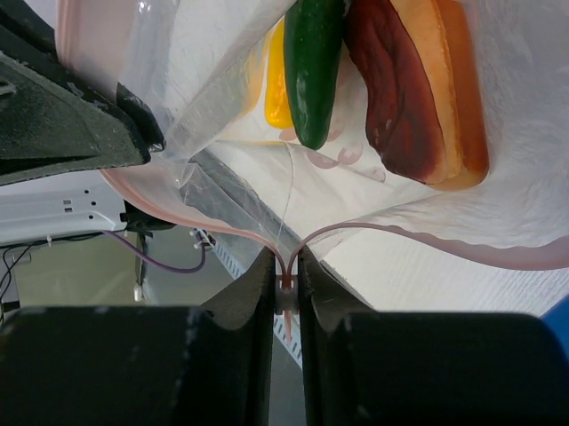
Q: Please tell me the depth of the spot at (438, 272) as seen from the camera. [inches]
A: It's roughly 11.4 inches from the lens.
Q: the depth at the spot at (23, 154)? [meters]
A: I'd say 0.117 meters.
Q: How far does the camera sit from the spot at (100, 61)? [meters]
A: The spot at (100, 61) sits about 0.097 meters away.
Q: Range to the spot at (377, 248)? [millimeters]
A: Somewhere near 339 millimeters.
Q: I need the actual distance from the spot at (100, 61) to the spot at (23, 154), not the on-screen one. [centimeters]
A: Just about 4.8 centimeters.
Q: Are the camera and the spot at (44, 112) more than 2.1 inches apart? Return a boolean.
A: True
